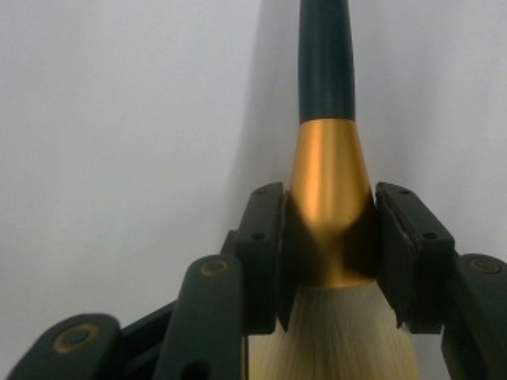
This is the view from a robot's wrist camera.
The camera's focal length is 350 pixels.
(1) What's the actual width across the gold ferrule seen at [331, 216]?
a. 2 centimetres
b. 1 centimetre
Solution: a. 2 centimetres
(2) How long is the gold ferrule seen at [331, 216] from one end to the other? Round it.
Solution: 4 centimetres
(3) how far apart the gold ferrule seen at [331, 216] and the makeup brush seen at [343, 342]
a. 9 centimetres
b. 5 centimetres
c. 3 centimetres
Solution: c. 3 centimetres
(4) What distance separates the gold ferrule seen at [331, 216] from the camera?
a. 12 centimetres
b. 8 centimetres
Solution: b. 8 centimetres
